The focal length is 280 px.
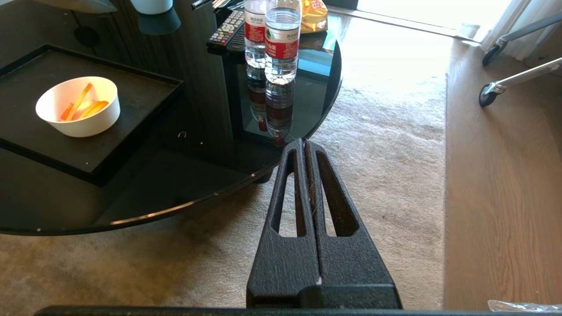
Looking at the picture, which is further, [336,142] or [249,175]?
[336,142]

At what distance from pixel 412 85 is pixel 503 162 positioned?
0.51 meters

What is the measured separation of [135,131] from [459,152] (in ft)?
3.67

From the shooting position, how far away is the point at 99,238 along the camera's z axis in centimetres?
80.5

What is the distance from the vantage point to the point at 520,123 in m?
1.21

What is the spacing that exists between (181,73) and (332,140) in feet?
2.13

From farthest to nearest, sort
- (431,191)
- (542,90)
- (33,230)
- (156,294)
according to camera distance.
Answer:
(542,90), (431,191), (156,294), (33,230)

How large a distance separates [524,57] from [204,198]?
74.63 inches

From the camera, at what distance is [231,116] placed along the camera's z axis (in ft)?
1.68

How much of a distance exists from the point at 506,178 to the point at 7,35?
1550 mm

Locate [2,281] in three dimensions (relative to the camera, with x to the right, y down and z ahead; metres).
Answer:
(-0.724, 0.317, 0.719)

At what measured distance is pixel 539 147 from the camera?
1.13 meters

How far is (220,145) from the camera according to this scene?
0.47 m

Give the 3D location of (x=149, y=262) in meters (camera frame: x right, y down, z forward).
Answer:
(-0.365, 0.284, 0.766)

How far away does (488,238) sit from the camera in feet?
2.83

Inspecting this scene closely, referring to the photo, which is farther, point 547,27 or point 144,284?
point 547,27

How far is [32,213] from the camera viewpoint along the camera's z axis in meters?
0.38

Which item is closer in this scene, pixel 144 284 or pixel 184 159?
pixel 184 159

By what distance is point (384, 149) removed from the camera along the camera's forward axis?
42.15 inches

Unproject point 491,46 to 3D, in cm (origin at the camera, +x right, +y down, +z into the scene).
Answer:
(107.7, -58.2, 143.5)

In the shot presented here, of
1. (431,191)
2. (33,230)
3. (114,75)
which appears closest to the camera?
(33,230)

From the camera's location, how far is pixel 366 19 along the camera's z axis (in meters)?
1.77

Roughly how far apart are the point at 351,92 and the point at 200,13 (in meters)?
0.75
